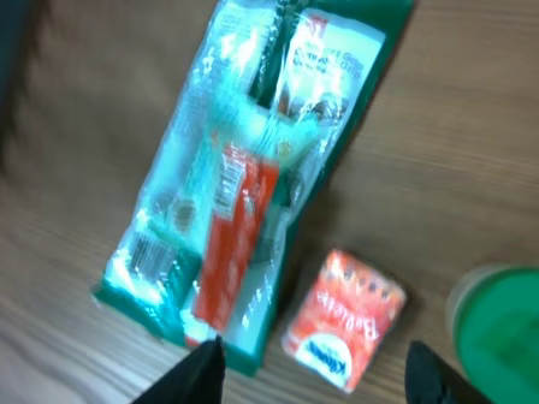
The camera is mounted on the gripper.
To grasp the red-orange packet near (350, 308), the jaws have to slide right.
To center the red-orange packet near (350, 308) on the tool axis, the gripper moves 2.2 cm right and 7.8 cm down.
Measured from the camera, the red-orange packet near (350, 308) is 23.6 cm away.
